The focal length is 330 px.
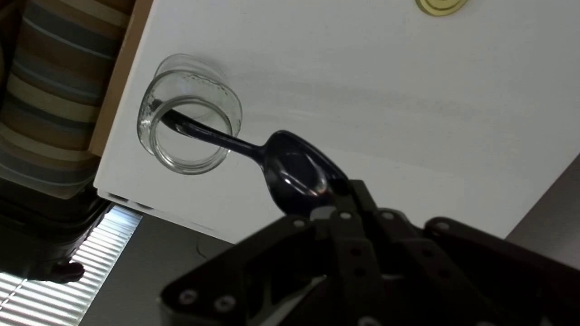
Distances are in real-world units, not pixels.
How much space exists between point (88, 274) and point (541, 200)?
1.031 meters

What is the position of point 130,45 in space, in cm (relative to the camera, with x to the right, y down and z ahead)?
(-19.7, -14.7, 40.9)

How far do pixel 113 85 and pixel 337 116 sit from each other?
0.292 metres

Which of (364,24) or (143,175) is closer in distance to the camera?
(364,24)

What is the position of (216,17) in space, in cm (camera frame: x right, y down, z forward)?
(-8.4, -16.7, 37.8)

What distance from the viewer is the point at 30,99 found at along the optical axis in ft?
1.422

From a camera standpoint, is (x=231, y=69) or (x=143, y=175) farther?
(x=143, y=175)

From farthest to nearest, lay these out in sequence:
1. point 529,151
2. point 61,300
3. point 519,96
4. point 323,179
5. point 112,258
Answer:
1. point 112,258
2. point 61,300
3. point 529,151
4. point 519,96
5. point 323,179

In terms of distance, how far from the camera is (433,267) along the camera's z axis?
9.1 cm

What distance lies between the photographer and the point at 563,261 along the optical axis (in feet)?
1.871

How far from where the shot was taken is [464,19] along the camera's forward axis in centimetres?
40.0

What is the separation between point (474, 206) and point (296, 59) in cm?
35.0

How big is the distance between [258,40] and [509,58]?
0.317 metres

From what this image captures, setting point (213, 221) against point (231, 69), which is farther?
point (213, 221)

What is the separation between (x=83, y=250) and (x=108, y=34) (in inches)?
28.18

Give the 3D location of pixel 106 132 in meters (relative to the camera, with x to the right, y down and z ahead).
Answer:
(-0.245, -0.043, 0.443)

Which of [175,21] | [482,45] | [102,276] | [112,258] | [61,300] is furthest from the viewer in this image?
[112,258]

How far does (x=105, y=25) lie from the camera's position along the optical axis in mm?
418

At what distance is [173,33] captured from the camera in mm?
381

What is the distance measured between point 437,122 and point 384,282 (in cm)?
41.4

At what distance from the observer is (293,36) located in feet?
1.287

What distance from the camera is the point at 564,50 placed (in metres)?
0.426

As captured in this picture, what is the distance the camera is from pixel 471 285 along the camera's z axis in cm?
8.3
